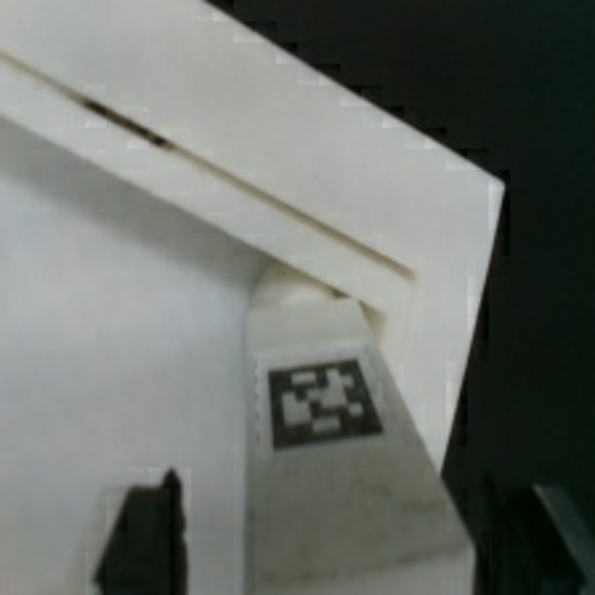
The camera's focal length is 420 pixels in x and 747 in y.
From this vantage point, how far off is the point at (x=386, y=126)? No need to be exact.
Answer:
109 mm.
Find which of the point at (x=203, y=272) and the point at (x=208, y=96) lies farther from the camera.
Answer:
The point at (x=203, y=272).
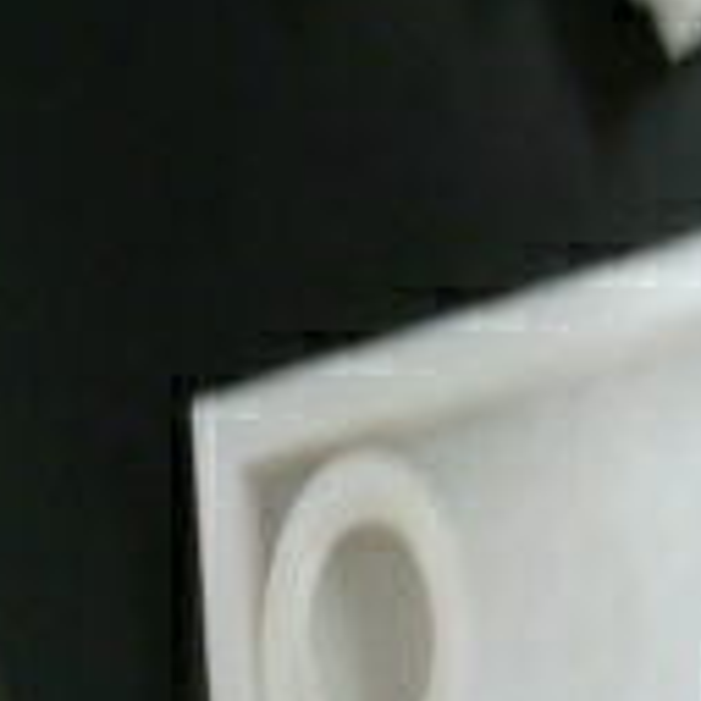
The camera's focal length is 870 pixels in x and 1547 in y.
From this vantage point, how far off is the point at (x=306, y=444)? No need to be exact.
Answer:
143 mm.
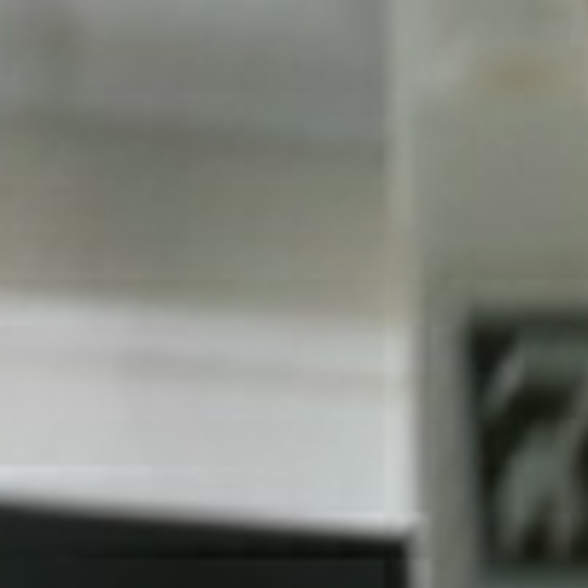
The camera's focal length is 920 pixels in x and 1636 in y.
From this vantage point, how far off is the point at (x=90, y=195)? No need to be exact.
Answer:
154 mm.
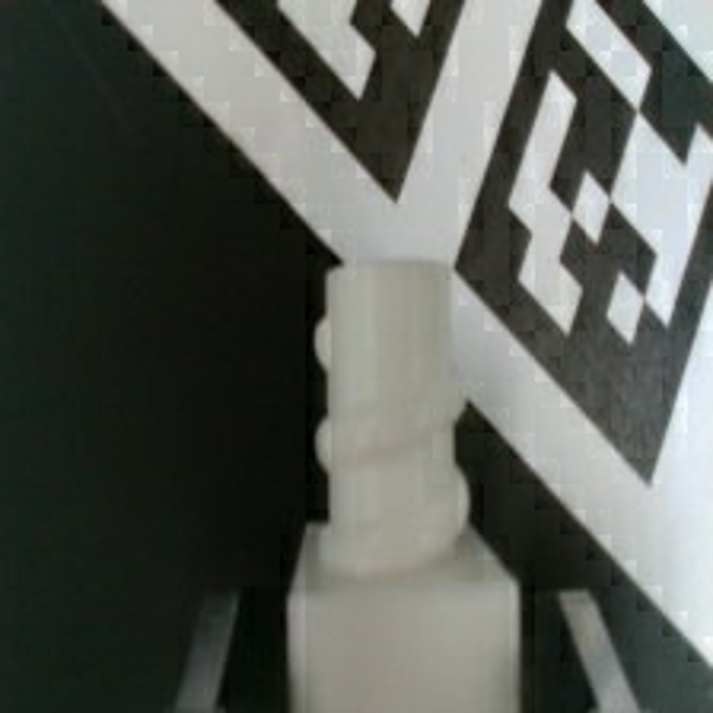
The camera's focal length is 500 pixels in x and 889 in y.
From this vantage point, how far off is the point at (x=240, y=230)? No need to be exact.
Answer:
94 mm.
